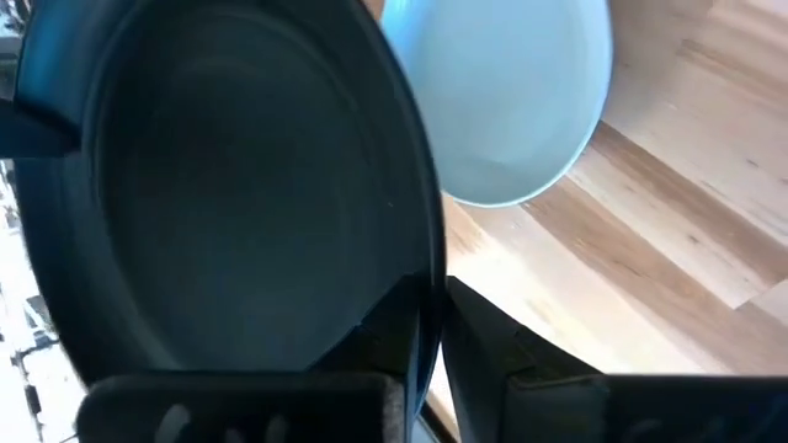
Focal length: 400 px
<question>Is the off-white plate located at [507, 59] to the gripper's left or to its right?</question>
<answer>I'm going with right.</answer>
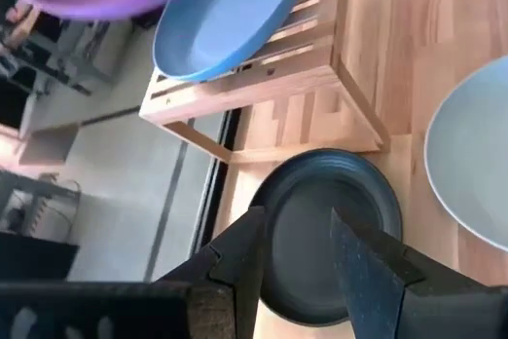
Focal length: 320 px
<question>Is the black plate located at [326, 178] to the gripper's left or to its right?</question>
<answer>I'm going with right.</answer>
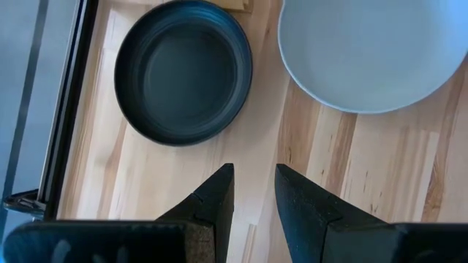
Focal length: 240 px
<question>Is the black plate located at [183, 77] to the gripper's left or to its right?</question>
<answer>I'm going with left.</answer>
